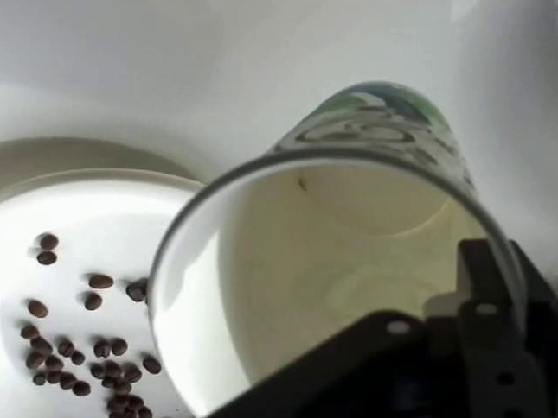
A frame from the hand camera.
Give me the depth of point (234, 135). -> About 304 millimeters
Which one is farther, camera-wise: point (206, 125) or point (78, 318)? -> Point (78, 318)
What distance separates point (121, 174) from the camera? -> About 304 millimeters
